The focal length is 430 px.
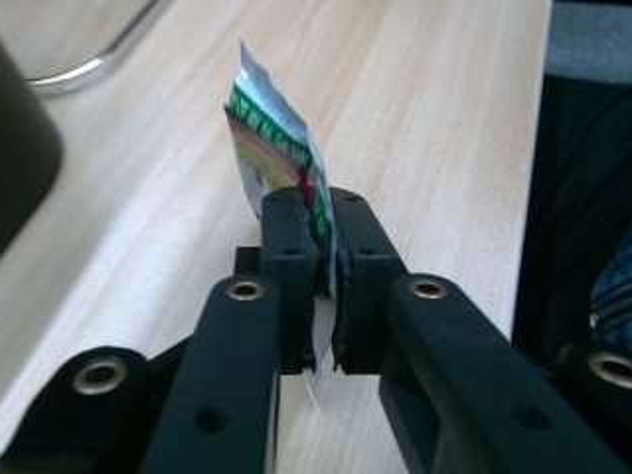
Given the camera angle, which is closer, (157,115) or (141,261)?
(141,261)

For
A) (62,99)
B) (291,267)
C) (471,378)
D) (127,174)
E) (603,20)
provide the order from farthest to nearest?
(603,20)
(62,99)
(127,174)
(291,267)
(471,378)

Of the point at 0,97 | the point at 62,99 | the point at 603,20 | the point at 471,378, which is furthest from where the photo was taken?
the point at 603,20

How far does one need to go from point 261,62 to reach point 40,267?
0.452ft

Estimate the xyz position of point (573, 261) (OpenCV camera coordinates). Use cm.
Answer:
(14.5, 1.4, 25.4)

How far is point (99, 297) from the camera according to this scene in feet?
0.482

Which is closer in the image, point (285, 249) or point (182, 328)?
point (285, 249)

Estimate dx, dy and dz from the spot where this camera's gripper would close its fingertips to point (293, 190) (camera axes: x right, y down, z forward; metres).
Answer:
(-0.002, -0.008, 0.010)

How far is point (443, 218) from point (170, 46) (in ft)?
0.528

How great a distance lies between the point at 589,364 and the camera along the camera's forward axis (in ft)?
0.207

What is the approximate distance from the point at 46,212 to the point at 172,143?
5.9cm

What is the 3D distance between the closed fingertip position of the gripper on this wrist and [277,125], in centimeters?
2.4

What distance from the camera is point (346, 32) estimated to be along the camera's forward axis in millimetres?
226

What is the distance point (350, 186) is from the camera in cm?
17.5

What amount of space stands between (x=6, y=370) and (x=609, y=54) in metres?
1.517

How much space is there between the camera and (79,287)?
0.148 metres

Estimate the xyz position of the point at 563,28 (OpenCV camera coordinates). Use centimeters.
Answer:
(70.5, -59.6, 127.9)

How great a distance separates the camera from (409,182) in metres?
0.178

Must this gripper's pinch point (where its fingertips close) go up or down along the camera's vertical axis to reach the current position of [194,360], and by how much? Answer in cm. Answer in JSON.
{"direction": "down", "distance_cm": 2.2}

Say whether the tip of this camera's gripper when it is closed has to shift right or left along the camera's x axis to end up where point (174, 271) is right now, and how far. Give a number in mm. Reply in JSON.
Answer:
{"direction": "left", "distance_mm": 47}

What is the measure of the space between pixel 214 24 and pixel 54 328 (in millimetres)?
173

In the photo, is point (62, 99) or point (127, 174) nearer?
point (127, 174)

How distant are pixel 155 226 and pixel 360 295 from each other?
106 mm

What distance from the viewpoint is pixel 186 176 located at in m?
0.174

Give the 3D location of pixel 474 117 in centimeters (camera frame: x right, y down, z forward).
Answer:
(7.1, -5.3, 19.7)

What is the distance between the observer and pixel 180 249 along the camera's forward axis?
158mm

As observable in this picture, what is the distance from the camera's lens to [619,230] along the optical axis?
251 mm
